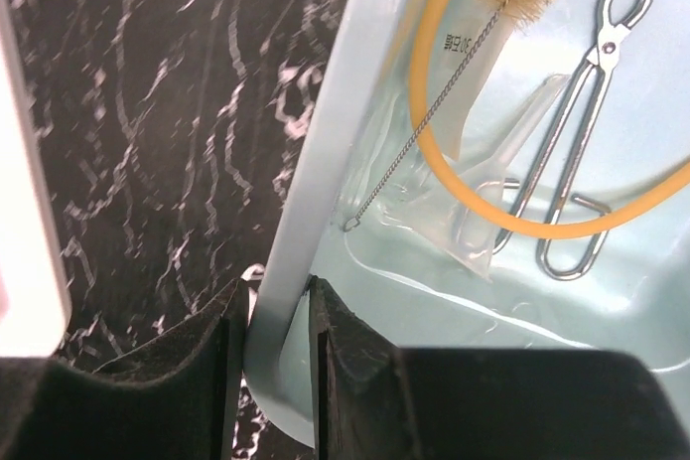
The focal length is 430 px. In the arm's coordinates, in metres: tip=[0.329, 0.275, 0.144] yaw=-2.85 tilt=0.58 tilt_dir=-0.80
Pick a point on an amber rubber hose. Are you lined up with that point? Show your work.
Amber rubber hose: at (539, 230)
Where the gripper would land: (276, 286)
Error right in the image ≈ 0.110 m
Error up in the image ≈ -0.012 m (measured in the arm's xy plane; from this camera angle, the point appears above the landing spot)
Image right, in the arm's axes = (cos(yaw), sin(yaw)) = (cos(-2.85), sin(-2.85)) = (-0.958, -0.287)
Image up, in the arm's axes = (-sin(yaw), cos(yaw)) = (0.287, -0.958)
Move = error right · image right + error up · image up = 0.110 · (-0.958, -0.287) + (-0.012) · (0.287, -0.958) = (-0.109, -0.020) m
Target = tip + move = (0.329, 0.275) + (-0.109, -0.020) = (0.220, 0.255) m
Length of the move = √((-0.109)² + (-0.020)²) = 0.111 m
Lined up (within 0.02 m)? 0.111 ≥ 0.02, so no
